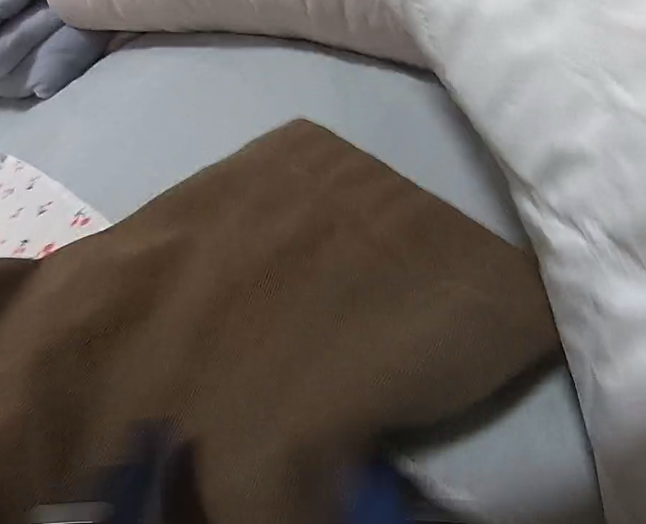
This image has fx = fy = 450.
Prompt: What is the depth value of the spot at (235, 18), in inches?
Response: 11.6 inches

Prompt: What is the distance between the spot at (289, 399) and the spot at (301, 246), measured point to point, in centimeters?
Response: 5.2 centimeters

